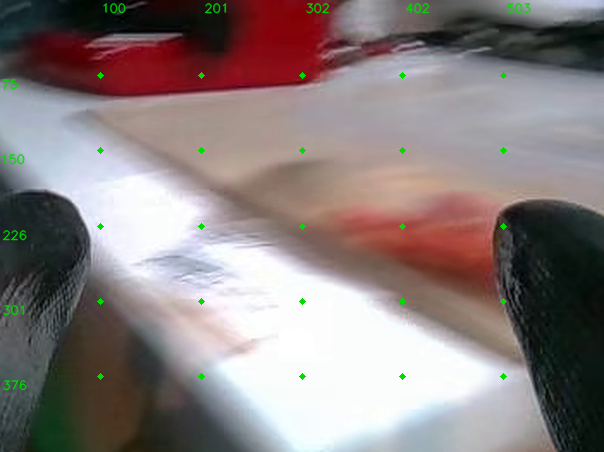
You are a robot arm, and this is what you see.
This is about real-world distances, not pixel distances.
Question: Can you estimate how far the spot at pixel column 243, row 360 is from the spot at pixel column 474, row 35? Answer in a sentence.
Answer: The actual distance between the spot at pixel column 474, row 35 and the spot at pixel column 243, row 360 is close to 0.720 m.

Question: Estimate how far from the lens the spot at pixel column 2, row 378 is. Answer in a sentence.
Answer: The camera is separated from the spot at pixel column 2, row 378 by 0.072 m.

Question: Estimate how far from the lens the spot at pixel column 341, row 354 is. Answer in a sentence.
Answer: The depth at the spot at pixel column 341, row 354 is 0.208 m.

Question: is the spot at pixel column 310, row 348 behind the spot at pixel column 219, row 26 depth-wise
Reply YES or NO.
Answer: NO

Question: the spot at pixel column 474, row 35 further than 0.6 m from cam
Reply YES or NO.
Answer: YES

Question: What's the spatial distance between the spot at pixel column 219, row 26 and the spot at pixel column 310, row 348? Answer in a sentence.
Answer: The segment joining the spot at pixel column 219, row 26 and the spot at pixel column 310, row 348 has a length of 0.352 m.

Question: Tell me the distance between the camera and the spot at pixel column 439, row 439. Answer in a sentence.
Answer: The picture puts the spot at pixel column 439, row 439 at a depth of 0.202 m.

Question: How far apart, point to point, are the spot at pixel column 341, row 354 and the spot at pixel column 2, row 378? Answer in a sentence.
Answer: The vector from the spot at pixel column 341, row 354 to the spot at pixel column 2, row 378 has a length of 0.144 m.

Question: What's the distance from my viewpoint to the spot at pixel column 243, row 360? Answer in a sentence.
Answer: The depth of the spot at pixel column 243, row 360 is 0.200 m.

